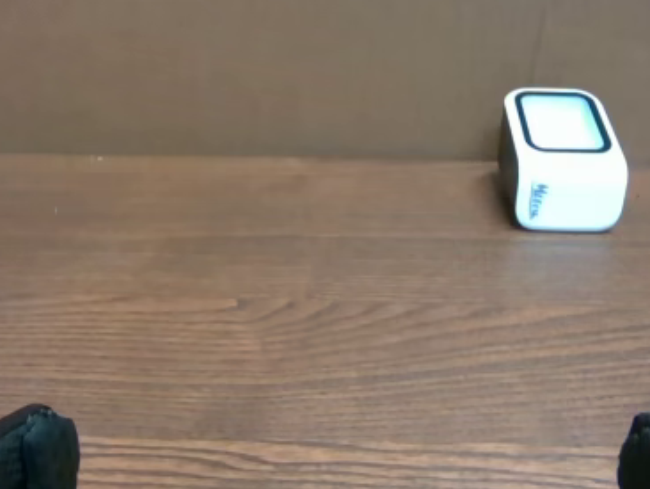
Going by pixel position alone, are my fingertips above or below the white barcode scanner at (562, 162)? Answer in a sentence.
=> The fingertips appear below the white barcode scanner at (562, 162) in the image.
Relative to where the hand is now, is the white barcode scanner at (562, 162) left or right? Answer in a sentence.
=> Aligning the TCP with the white barcode scanner at (562, 162) requires a shift to the right.
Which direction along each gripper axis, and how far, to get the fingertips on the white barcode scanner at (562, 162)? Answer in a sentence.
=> It's 181 millimetres right, 83 millimetres down and 379 millimetres forward in the gripper's frame.
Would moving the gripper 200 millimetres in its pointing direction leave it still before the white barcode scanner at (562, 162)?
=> Yes
